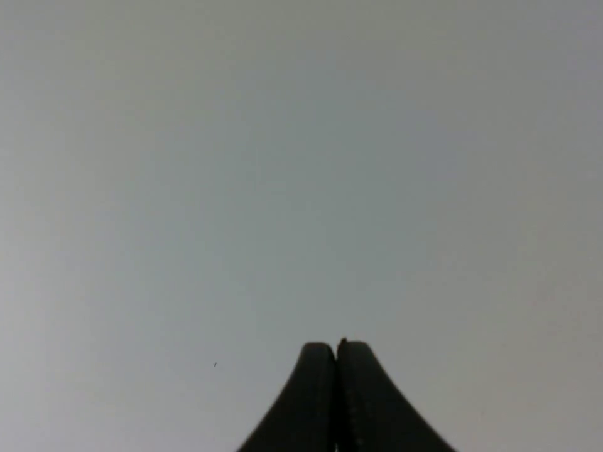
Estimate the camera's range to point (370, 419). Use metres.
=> 0.083 metres
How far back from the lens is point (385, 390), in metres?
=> 0.092 metres
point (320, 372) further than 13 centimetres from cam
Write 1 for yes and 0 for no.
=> 0
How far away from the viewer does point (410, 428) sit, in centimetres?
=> 8.0 centimetres
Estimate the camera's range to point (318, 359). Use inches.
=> 4.1 inches
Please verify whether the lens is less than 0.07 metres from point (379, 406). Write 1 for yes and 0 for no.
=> 0
